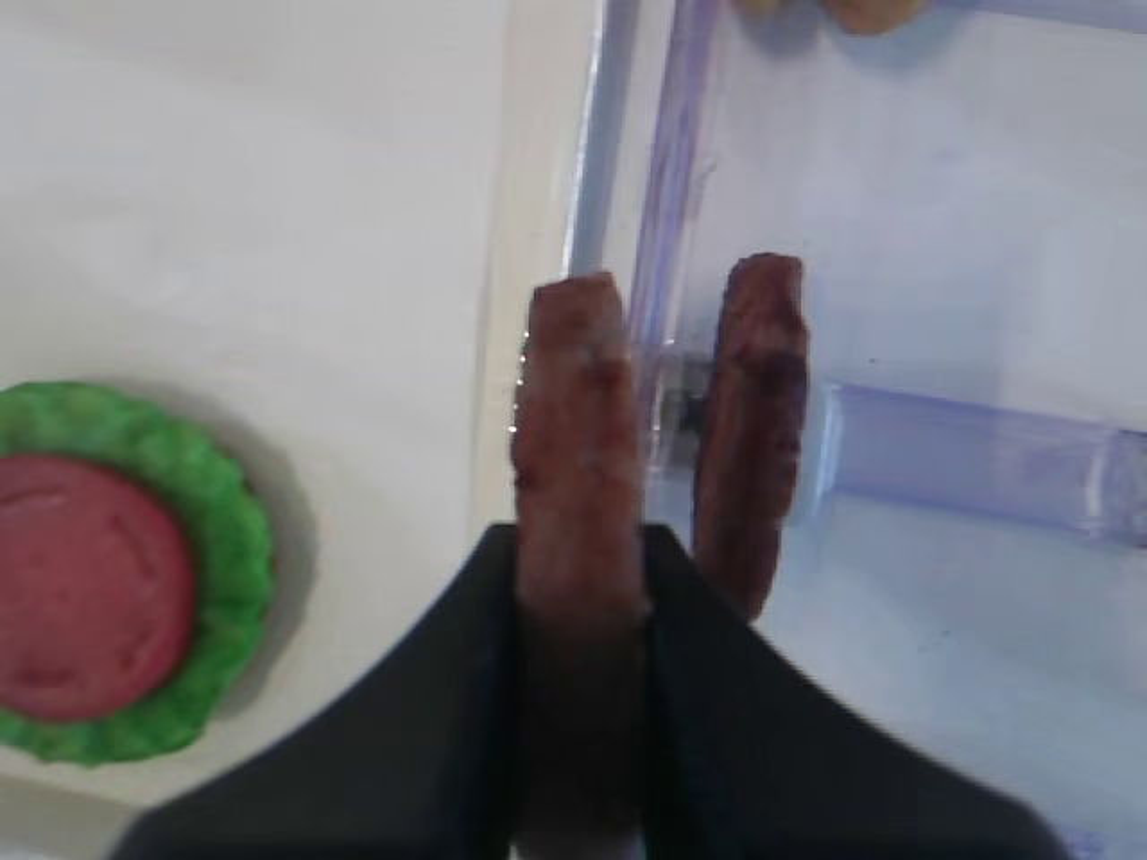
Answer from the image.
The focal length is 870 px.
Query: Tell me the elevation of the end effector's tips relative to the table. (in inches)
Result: The tips are 5.8 in up.
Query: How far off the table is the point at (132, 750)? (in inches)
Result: Its height is 1.1 in.
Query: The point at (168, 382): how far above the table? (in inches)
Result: It's 0.0 in up.
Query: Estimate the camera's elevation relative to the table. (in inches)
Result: The camera is at 10.5 in.
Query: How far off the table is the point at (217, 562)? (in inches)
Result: It's 0.8 in up.
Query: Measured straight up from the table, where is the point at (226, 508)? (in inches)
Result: It's 0.7 in up.
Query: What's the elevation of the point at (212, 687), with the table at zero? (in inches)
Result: Its height is 1.0 in.
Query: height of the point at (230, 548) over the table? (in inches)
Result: It's 0.8 in up.
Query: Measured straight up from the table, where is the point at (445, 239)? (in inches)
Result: Its height is 0.0 in.
